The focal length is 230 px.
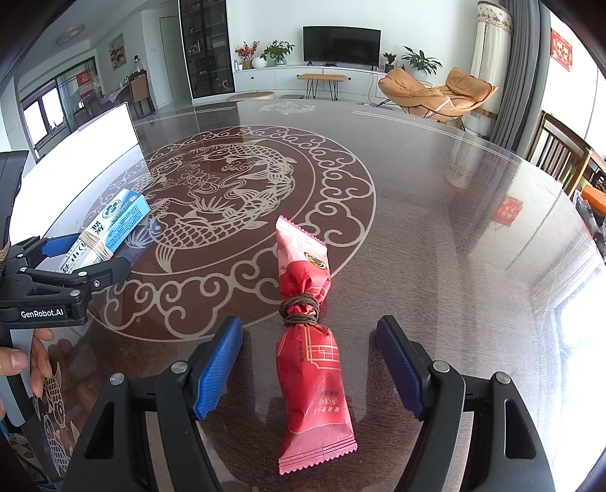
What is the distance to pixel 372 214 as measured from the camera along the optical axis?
170 mm

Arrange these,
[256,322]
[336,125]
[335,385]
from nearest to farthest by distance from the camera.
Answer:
[335,385]
[256,322]
[336,125]

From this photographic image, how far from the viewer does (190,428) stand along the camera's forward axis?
0.043 meters

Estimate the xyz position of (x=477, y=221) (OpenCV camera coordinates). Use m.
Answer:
(0.156, -0.034, 0.169)

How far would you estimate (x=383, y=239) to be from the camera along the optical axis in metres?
0.154

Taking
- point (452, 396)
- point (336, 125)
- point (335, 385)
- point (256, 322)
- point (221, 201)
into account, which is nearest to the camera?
point (452, 396)

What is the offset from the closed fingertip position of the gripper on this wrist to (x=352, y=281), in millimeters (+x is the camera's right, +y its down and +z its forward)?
(25, -23, 5)

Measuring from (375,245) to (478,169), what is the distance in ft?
0.777

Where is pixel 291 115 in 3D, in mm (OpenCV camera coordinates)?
(-25, -230, 327)

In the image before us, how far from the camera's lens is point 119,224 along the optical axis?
0.153 metres

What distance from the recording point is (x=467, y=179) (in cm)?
21.5

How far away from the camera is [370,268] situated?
140mm

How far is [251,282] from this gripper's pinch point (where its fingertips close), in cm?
4.1

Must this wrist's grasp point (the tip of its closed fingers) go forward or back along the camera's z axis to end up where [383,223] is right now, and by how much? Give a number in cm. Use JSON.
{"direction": "forward", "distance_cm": 3.5}

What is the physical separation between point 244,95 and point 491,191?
312.9 centimetres

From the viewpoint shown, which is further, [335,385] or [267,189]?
[267,189]

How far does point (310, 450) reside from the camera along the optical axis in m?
0.061

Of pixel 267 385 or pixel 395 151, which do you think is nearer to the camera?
pixel 267 385

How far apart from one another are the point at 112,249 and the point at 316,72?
9.896ft

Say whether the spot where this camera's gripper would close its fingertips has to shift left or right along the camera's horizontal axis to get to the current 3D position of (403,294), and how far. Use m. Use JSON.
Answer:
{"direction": "right", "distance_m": 0.055}

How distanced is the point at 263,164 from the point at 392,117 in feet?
0.903

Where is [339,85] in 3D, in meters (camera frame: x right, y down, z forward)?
(0.393, -2.063, 2.207)

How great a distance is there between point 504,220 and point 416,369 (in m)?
0.209

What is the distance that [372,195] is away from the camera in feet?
0.608

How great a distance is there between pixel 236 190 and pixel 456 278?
0.190 meters

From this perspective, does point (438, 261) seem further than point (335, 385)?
Yes

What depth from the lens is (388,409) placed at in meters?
0.089
